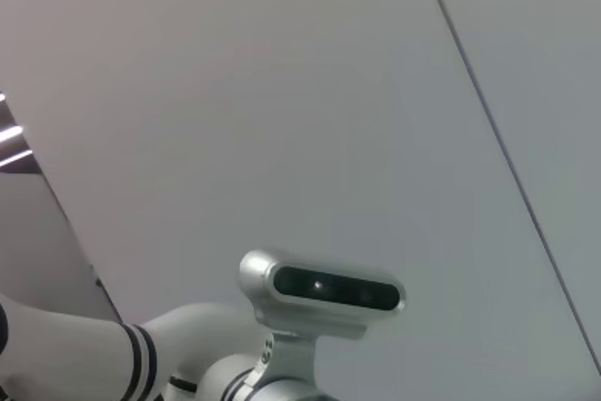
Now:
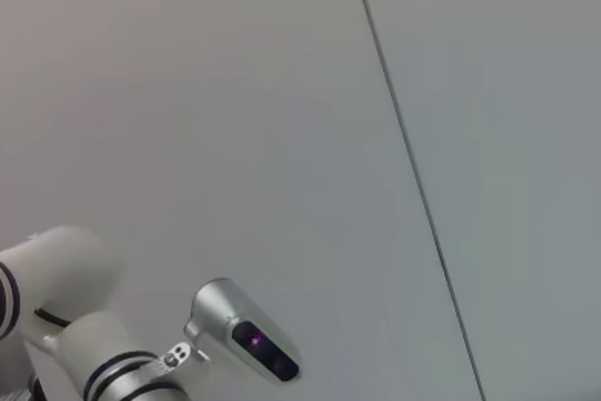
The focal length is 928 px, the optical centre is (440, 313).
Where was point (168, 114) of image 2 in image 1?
[245, 110]
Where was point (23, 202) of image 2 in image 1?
[120, 216]
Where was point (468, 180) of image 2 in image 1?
[550, 135]
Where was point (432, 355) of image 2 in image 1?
[535, 318]
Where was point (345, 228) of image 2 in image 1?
[431, 200]
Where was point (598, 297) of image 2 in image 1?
out of view
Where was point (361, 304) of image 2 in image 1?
[458, 276]
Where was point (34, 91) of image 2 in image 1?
[115, 106]
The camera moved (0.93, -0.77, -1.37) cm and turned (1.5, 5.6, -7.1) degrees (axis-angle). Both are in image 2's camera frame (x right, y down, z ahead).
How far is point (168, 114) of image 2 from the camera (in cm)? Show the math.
Same point in image 1: (245, 110)
Lens distortion: small
Corrected for the turn = (245, 110) rotated by (-1.5, -5.6, 7.1) degrees = (176, 102)
Shift in y = 102 - 114 = -12 px
Pixels from centre = 102 - 313 = -211 px
Depth = (focal length * move down - pixels from centre * move ahead) / shift = (928 * (-0.77) - (-211) * (-1.37)) / (-12) = (-714.56 - 289.07) / (-12) = -1003.63 / (-12) = 83.6 cm
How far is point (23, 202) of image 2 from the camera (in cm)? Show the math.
Same point in image 1: (120, 216)
Lens distortion: small
Corrected for the turn = (120, 216) rotated by (-1.5, -5.6, 7.1) degrees = (30, 191)
Shift in y = 191 - 202 = -11 px
Pixels from centre = 191 - 313 = -122 px
Depth = (focal length * move down - pixels from centre * move ahead) / shift = (928 * (-0.77) - (-122) * (-1.37)) / (-11) = (-714.56 - 167.14) / (-11) = -881.7 / (-11) = 80.2 cm
